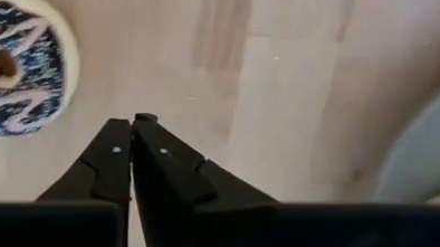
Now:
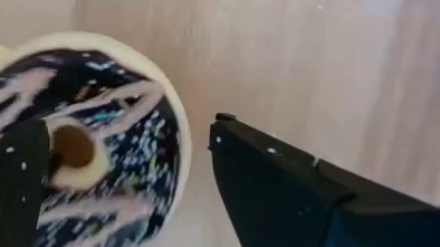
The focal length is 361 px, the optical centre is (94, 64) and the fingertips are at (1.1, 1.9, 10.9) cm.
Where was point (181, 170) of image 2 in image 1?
[67, 69]
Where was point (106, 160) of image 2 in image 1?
[21, 68]
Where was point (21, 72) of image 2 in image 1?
out of view
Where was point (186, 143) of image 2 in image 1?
[70, 52]
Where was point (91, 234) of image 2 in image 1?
[18, 113]
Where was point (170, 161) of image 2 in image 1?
[57, 65]
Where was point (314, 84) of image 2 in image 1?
[157, 5]
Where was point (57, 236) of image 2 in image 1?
[0, 117]
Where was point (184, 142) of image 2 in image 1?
[68, 52]
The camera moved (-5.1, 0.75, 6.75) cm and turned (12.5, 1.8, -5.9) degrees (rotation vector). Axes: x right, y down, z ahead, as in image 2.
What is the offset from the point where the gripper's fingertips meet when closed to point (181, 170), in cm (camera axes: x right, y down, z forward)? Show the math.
Same point in image 1: (67, 69)
Lens distortion: small
With the camera's turn undone = (67, 69) rotated by (-12.5, -1.8, 5.9) degrees = (50, 146)
Disparity in x = 50 − 181 = -131 px
Pixels from centre = 50 − 94 = -44 px
Depth = (focal length × move right − pixels from centre × move ahead) / disparity = (361 × (-5.1) − (-44) × 6.75) / (-131) = (-1841.1 − (-297)) / (-131) = -1544.1 / (-131) = 11.8 cm
Right of the camera = (x − centre x) × depth / focal length = (181 − 94) × 11.8 / 361 = 2.8 cm
Down from the camera = (y − centre y) × depth / focal length = (170 − 64) × 11.8 / 361 = 3.5 cm
Offset = (right, down, depth) − fingertips = (2.8, 3.5, 11.8) − (1.1, 1.9, 10.9) = (1.7, 1.6, 0.9) cm
Would the fingertips close on that exact spot? no
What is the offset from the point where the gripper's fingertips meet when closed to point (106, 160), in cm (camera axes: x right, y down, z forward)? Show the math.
Same point in image 1: (21, 68)
Lens distortion: small
With the camera's turn undone = (21, 68) rotated by (-12.5, -1.8, 5.9) degrees = (3, 140)
Disparity in x = 3 − 106 = -103 px
Pixels from centre = 3 − 94 = -91 px
Depth = (focal length × move right − pixels from centre × move ahead) / disparity = (361 × (-5.1) − (-91) × 6.75) / (-103) = (-1841.1 − (-614.25)) / (-103) = -1226.85 / (-103) = 11.9 cm
Right of the camera = (x − centre x) × depth / focal length = (106 − 94) × 11.9 / 361 = 0.4 cm
Down from the camera = (y − centre y) × depth / focal length = (160 − 64) × 11.9 / 361 = 3.2 cm
Offset = (right, down, depth) − fingertips = (0.4, 3.2, 11.9) − (1.1, 1.9, 10.9) = (-0.7, 1.3, 1.0) cm
Would the fingertips close on that exact spot? maybe
